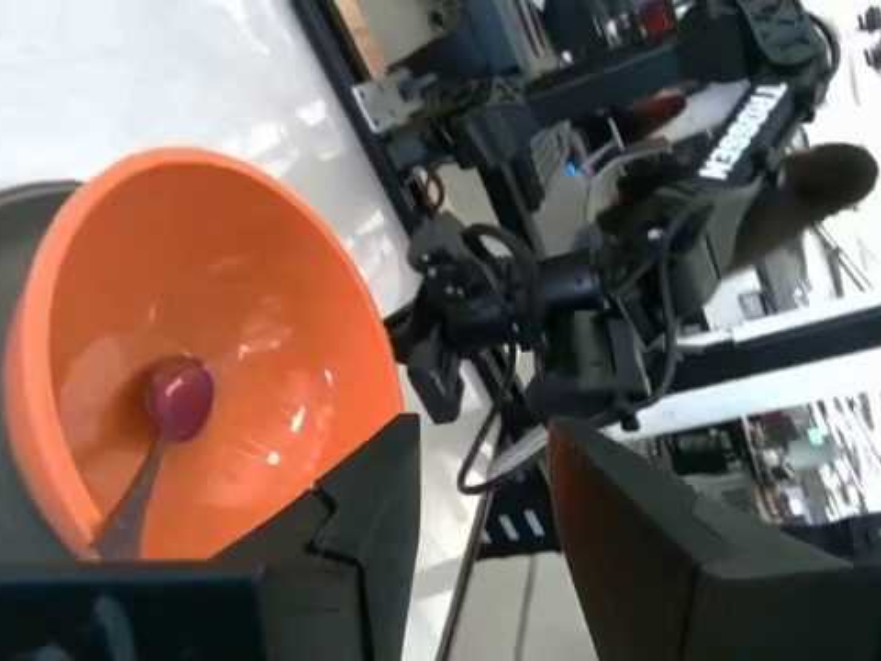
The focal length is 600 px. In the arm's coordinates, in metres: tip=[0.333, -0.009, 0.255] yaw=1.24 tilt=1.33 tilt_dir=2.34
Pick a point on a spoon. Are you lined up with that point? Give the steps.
Spoon: pixel (180, 384)
Going straight down, the gripper lands: left of the image
Error right in the image ≈ 0.066 m
Error up in the image ≈ 0.121 m
Image right, in the arm's axes = (cos(yaw), sin(yaw)) = (cos(1.24), sin(1.24)) = (0.325, 0.946)
Image up, in the arm's axes = (-sin(yaw), cos(yaw)) = (-0.946, 0.325)
Move = error right × image right + error up × image up = 0.066 × (0.325, 0.946) + 0.121 × (-0.946, 0.325) = (-0.093, 0.102) m
New position = tip + move = (0.333, -0.009) + (-0.093, 0.102) = (0.240, 0.093) m
Length of the move = √((-0.093)² + 0.102²) = 0.138 m
Lined up (within 0.02 m)? 0.138 ≥ 0.02, so no
